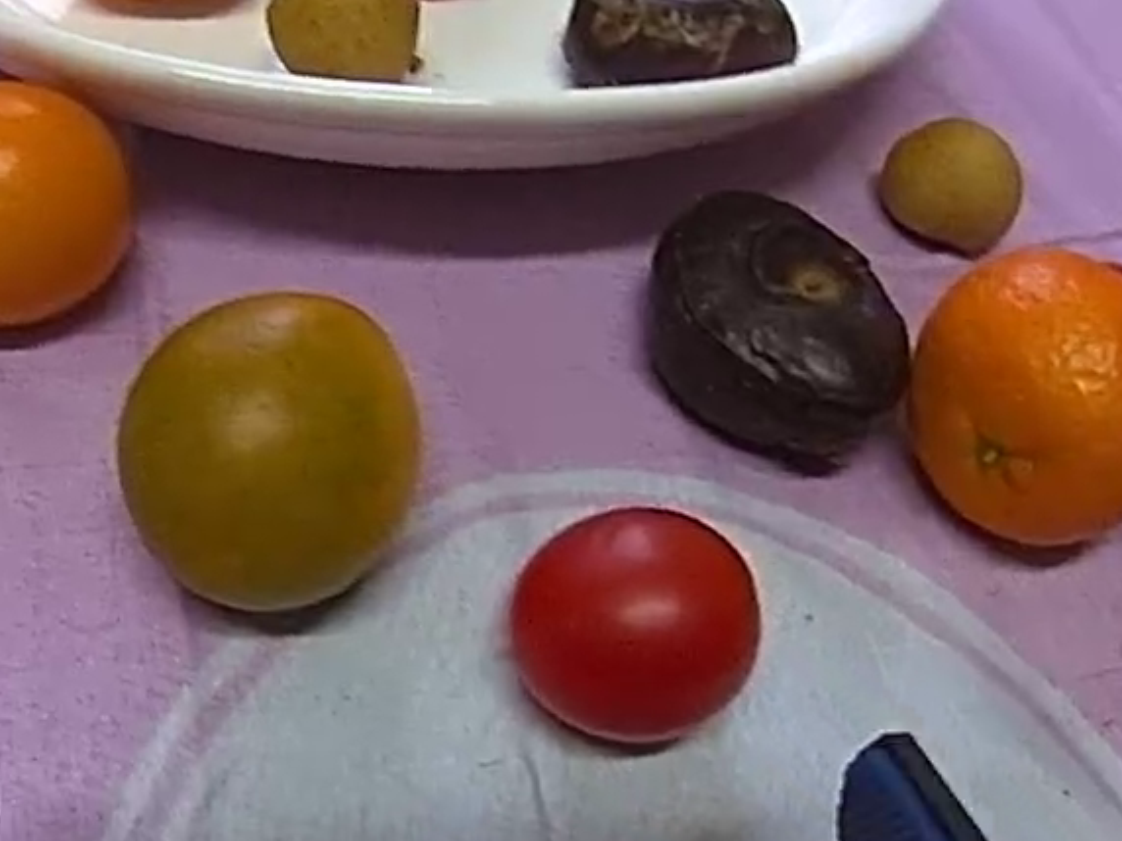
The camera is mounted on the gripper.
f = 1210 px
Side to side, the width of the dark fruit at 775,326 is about 4 cm.
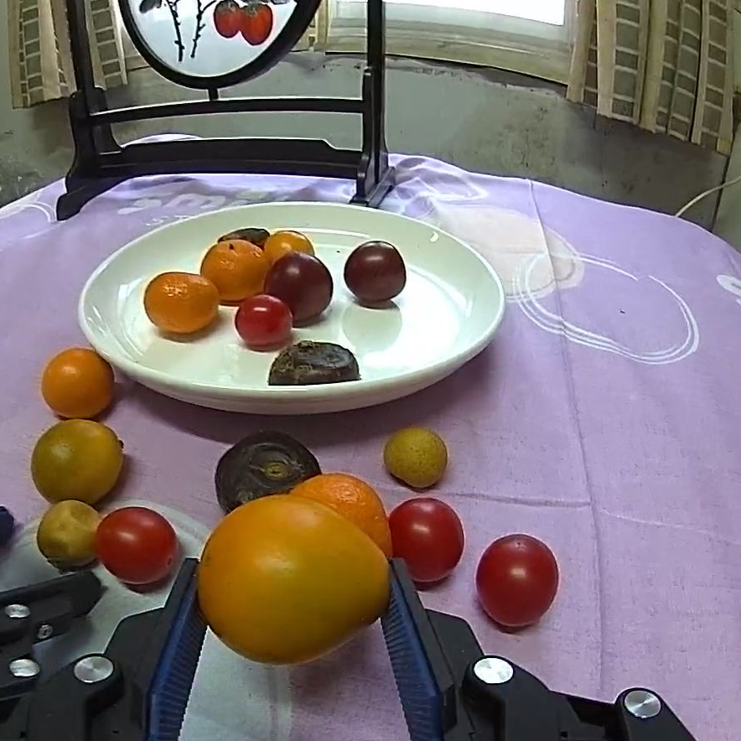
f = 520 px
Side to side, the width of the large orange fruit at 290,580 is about 3 cm.
